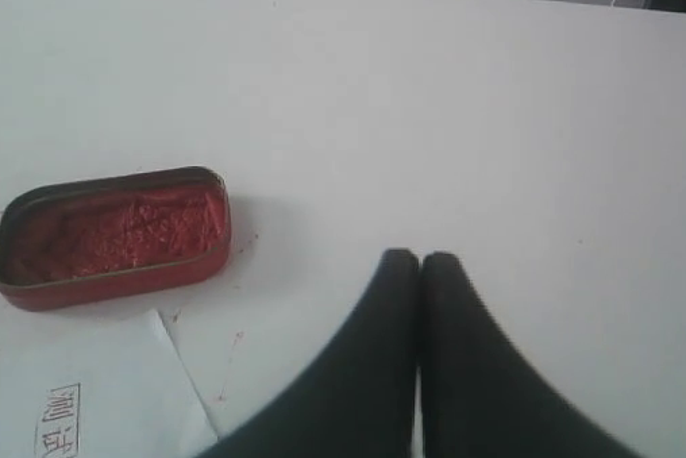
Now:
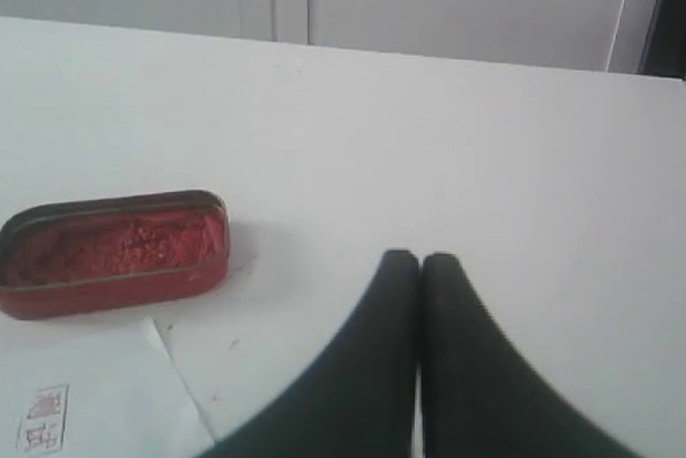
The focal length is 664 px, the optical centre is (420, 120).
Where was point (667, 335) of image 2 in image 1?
[663, 323]
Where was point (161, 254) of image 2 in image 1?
[163, 238]
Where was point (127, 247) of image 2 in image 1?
[129, 230]
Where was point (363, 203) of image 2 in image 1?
[364, 172]
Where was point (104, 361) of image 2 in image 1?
[113, 356]
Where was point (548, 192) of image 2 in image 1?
[552, 158]
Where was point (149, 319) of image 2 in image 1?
[154, 312]
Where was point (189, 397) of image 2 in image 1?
[198, 396]
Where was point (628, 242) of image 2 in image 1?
[630, 216]
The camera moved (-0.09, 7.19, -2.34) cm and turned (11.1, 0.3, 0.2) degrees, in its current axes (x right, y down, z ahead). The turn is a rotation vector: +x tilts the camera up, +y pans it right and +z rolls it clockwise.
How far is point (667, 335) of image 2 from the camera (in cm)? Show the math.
Match in image 1: (663, 323)
Lens distortion: small
With the camera's turn undone = (663, 323) rotated by (-11.1, -0.3, -0.2) degrees = (680, 473)
Disparity in y = 473 − 335 = 138 px
Pixels from centre = 473 − 120 = 353 px
Depth = (focal length × move down − pixels from centre × move ahead) ÷ disparity = (664 × 7.19 − 353 × (-2.34)) ÷ 138 = (4774.16 − (-826.02)) ÷ 138 = 5600.18 ÷ 138 = 40.6 cm
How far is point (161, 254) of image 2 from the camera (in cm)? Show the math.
Match in image 1: (163, 238)
Lens distortion: small
With the camera's turn undone = (163, 238) rotated by (-11.1, -0.3, -0.2) degrees = (145, 379)
Disparity in y = 379 − 254 = 125 px
Pixels from centre = 379 − 120 = 259 px
Depth = (focal length × move down − pixels from centre × move ahead) ÷ disparity = (664 × 7.19 − 259 × (-2.34)) ÷ 125 = (4774.16 − (-606.06)) ÷ 125 = 5380.22 ÷ 125 = 43.0 cm
